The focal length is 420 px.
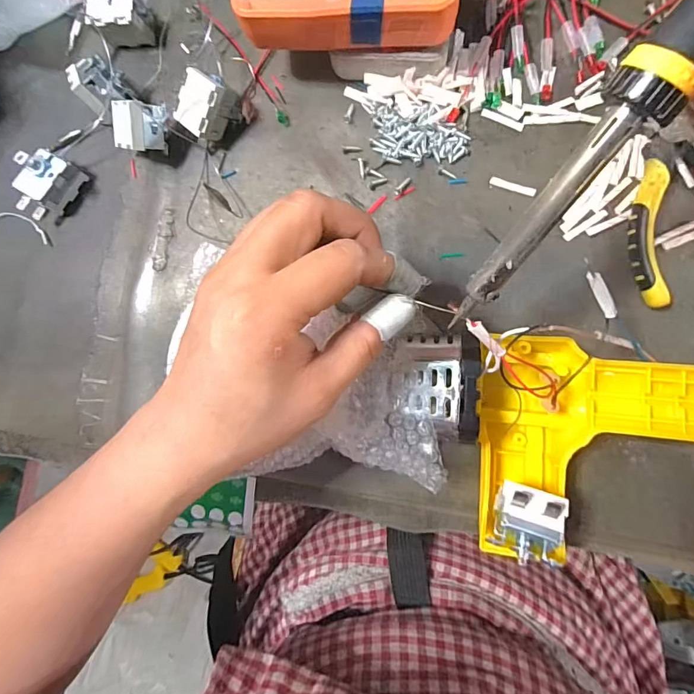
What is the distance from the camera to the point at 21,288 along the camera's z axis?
30.4 cm

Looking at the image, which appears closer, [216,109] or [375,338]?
[375,338]

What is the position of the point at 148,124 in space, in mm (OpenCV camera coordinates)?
(-131, -147, 260)

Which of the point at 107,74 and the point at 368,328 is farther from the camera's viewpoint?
the point at 107,74

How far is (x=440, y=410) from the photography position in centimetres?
22.3

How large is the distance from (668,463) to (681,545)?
4.6 cm

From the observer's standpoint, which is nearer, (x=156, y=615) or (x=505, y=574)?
(x=505, y=574)

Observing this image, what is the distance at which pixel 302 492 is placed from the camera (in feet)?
0.971

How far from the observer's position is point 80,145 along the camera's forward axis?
0.955 ft

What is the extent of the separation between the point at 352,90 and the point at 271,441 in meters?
0.236

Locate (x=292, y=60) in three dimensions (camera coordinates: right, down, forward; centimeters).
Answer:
(-3.9, -20.4, 27.7)

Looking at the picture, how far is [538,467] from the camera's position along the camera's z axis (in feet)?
0.848

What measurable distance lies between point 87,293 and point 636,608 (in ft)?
1.571

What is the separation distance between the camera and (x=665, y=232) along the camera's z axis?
0.254m

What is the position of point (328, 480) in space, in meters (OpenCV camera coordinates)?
(-0.012, 0.082, 0.281)

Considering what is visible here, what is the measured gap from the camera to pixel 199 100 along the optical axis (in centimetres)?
25.6

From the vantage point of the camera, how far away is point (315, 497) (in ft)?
0.971

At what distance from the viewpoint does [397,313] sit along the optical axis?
17.5 centimetres

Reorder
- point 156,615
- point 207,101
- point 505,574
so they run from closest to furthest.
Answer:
point 207,101
point 505,574
point 156,615

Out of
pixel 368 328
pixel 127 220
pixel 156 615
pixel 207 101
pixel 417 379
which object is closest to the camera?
pixel 368 328

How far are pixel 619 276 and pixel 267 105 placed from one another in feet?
0.838

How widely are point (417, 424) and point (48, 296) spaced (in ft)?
0.894

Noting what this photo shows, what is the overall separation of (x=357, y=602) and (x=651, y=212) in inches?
12.25
